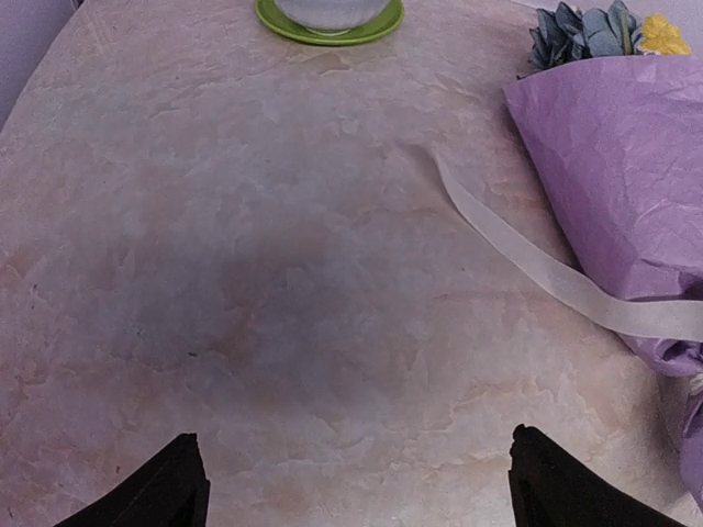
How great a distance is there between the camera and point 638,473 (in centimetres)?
21.5

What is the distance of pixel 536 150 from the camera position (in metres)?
0.255

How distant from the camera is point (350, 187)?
0.270 metres

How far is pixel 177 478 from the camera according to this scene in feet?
0.258

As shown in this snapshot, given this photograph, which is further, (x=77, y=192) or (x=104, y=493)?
(x=77, y=192)

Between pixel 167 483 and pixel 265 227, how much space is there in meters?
0.194

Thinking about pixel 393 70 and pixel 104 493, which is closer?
pixel 104 493

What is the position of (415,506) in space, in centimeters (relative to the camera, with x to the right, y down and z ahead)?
(3.8, 14.6, 20.0)

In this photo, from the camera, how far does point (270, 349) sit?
0.739 ft

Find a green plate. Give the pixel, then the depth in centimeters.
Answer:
(379,24), 32.2 centimeters

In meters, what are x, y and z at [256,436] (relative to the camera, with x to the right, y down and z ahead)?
(-0.056, 0.100, 0.207)

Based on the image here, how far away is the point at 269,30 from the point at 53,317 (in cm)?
31.5

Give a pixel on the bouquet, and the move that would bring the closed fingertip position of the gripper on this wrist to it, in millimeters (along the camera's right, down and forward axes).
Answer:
[626,165], offset (163, -110, 93)

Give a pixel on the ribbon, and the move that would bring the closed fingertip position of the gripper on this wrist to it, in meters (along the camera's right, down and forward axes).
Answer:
(527, 258), offset (0.128, -0.055, 0.172)

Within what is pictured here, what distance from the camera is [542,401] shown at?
0.231 m

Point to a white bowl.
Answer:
(330, 9)

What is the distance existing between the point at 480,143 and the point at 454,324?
0.156m

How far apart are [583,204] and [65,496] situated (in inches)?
15.35

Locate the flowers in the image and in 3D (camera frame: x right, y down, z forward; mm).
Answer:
[582,33], at (168, -168, 213)

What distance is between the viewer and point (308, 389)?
22.0 cm

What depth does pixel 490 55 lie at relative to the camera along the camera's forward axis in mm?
349

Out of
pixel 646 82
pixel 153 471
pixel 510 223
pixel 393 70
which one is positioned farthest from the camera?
pixel 393 70
